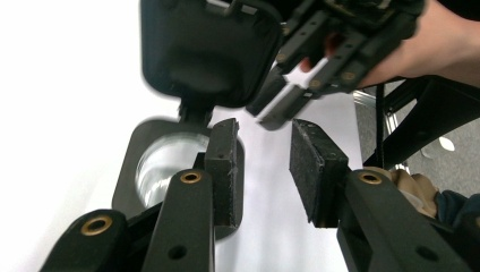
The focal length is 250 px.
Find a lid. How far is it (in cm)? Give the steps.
Location: (211, 43)
Endpoints: (143, 53), (275, 53)
Apparent size = 275 - 143 = 132 px
Real size ≈ 7.2 cm
Depth = focal length * real size / apparent size = 250 * 7.2 / 132 = 13.6 cm
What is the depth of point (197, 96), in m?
0.16
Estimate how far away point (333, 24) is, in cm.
18.2
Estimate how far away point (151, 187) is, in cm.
14.4
